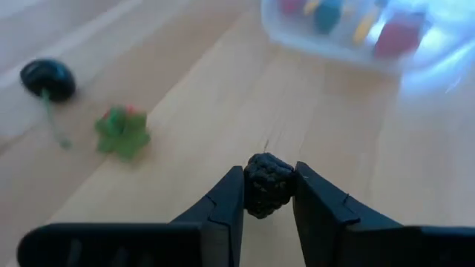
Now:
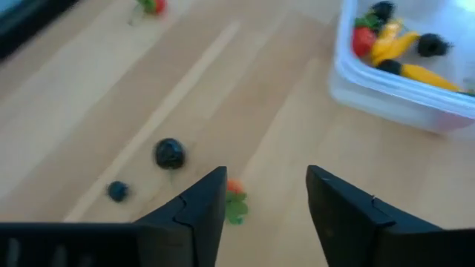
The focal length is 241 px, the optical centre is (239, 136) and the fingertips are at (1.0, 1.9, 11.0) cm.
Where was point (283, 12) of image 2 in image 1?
out of view
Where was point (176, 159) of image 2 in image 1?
[55, 81]
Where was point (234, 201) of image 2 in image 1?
[128, 129]
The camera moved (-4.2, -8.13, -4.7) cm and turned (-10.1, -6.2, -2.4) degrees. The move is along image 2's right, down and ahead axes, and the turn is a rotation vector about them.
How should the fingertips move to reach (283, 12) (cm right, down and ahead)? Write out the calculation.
In image 1: out of view, so can't triangulate
Depth ≈ 26.3 cm
Right of the camera ≈ 4.8 cm
Down from the camera ≈ -13.7 cm
Offset = (right, down, depth) - fingertips = (4.8, -13.7, 26.3) - (1.0, 1.9, 11.0) = (3.8, -15.6, 15.3) cm
Is that point where the fingertips would close? no
